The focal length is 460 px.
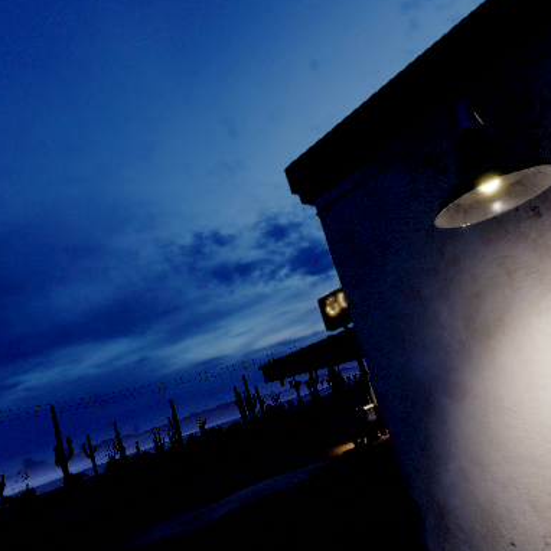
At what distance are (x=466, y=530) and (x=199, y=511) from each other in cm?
1739

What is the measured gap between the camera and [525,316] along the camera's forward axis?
1993mm

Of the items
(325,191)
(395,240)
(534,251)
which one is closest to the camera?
(534,251)

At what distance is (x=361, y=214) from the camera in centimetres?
270

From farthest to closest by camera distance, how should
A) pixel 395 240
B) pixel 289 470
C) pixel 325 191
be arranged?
pixel 289 470, pixel 325 191, pixel 395 240

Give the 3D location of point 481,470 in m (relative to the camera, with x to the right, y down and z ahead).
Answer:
(1.06, 0.99, 2.15)

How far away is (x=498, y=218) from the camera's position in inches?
82.4

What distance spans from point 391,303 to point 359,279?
0.26 m

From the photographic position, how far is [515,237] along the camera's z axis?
80.0 inches

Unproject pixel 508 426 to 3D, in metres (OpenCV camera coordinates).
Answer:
(1.14, 0.73, 2.05)

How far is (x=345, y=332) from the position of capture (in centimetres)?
1671

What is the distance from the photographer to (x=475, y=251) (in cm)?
218

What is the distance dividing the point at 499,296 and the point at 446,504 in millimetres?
1161

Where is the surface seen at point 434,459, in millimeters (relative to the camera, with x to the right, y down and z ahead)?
(882, 1004, 2344)

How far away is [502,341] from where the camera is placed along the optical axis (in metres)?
2.07

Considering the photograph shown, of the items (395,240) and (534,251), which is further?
(395,240)

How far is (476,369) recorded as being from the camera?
217 cm

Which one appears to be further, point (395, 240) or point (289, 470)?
point (289, 470)

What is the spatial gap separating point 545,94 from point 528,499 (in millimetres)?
1851

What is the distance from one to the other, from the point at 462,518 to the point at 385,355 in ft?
3.11

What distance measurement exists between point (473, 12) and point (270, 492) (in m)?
17.1

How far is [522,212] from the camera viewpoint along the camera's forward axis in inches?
79.0
